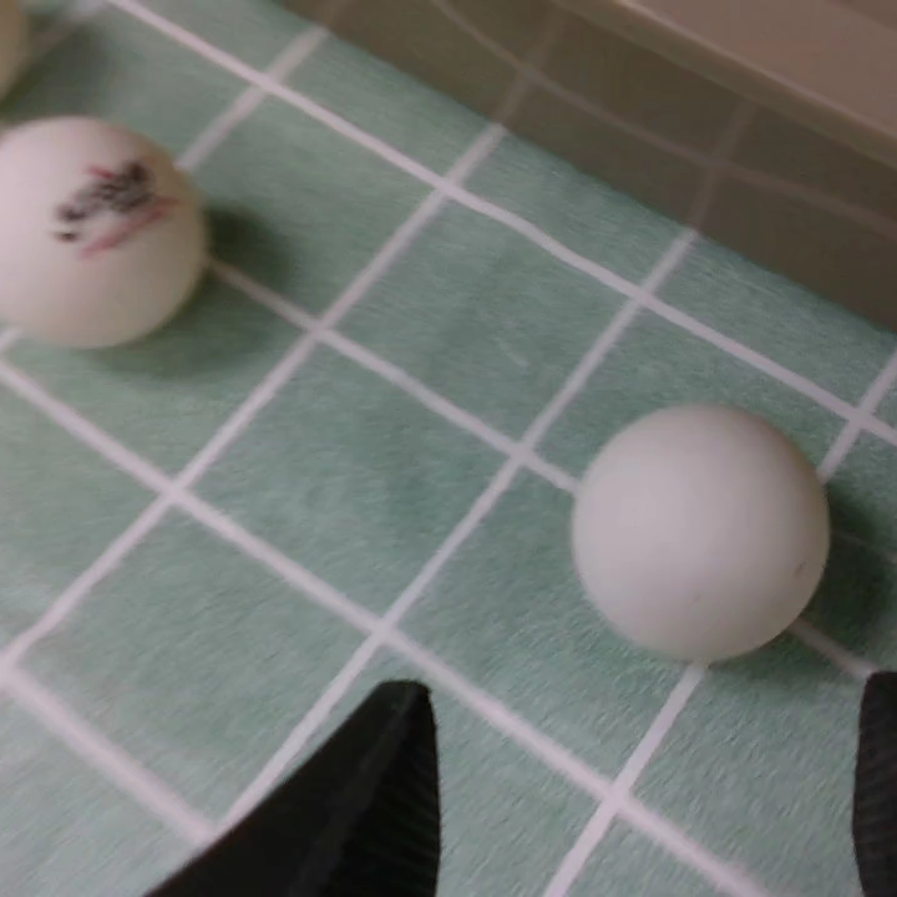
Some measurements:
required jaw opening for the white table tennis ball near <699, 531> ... 4 cm
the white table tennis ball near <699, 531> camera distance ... 18 cm
